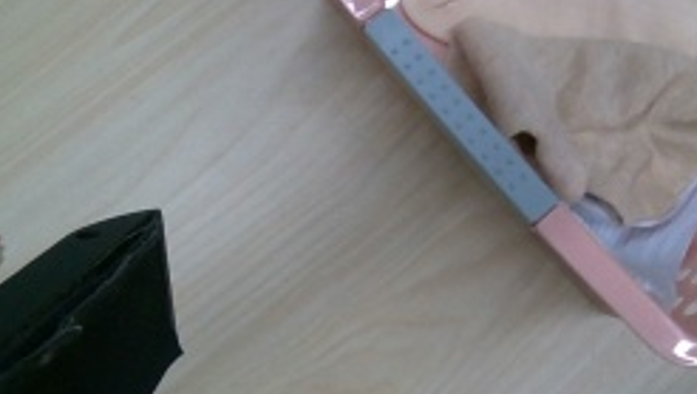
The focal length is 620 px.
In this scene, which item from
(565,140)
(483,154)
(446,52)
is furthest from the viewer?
(446,52)

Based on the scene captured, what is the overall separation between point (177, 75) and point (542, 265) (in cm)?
17.9

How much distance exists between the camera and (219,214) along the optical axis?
0.881 ft

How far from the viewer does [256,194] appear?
0.881 ft

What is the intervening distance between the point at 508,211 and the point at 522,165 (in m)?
0.085

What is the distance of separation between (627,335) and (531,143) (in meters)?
0.102

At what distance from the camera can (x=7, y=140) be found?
28.0 cm

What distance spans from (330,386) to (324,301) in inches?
1.37

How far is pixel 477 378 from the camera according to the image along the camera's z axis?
251mm

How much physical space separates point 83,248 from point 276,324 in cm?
18.5

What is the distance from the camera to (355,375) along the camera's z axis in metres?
0.255

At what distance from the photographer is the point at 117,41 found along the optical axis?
28.2 cm

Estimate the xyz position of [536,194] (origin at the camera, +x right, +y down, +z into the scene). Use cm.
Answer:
(5.6, -0.1, 17.6)

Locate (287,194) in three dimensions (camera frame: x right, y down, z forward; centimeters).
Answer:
(-2.5, -0.1, 26.7)

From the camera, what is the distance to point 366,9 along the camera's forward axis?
188mm

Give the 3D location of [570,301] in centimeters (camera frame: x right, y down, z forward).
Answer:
(9.4, 4.4, 25.2)

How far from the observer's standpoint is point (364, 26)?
189mm

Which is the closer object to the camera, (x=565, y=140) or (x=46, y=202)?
(x=565, y=140)

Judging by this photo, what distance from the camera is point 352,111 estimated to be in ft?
0.886

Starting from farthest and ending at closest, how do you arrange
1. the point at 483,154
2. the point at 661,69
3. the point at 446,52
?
the point at 446,52 → the point at 661,69 → the point at 483,154

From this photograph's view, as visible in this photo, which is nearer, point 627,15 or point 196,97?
point 627,15

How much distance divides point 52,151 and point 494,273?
19.6cm

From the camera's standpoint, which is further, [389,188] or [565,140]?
[389,188]
